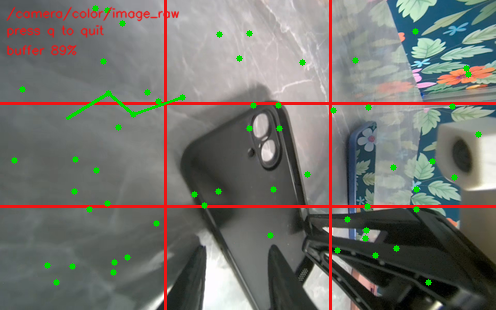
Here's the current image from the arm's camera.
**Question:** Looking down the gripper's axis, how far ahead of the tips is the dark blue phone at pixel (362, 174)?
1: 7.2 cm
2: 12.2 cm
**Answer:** 2

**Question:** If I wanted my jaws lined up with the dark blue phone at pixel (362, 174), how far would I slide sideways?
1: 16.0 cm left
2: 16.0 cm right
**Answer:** 2

